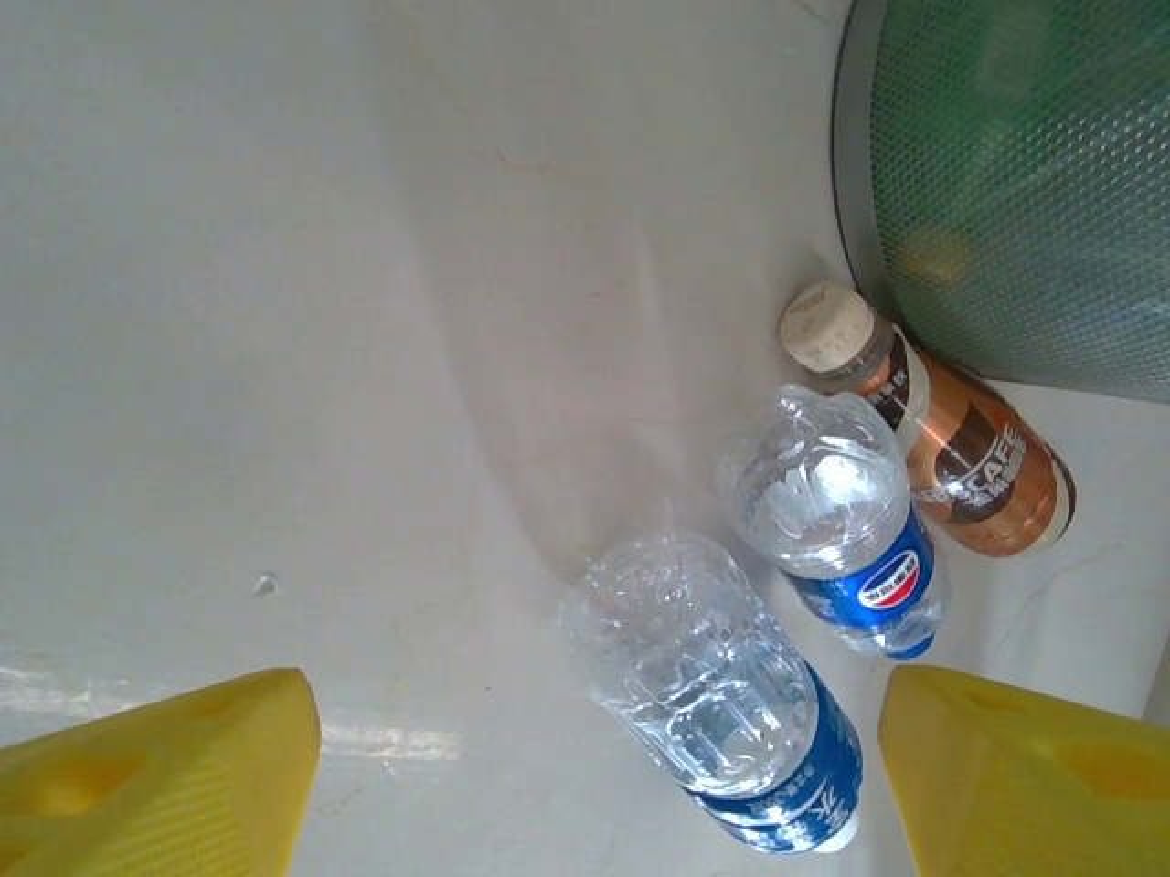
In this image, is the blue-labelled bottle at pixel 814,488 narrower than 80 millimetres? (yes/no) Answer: yes
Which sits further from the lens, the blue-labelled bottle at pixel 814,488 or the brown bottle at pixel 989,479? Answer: the brown bottle
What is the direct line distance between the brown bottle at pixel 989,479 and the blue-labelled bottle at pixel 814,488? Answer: 105 millimetres
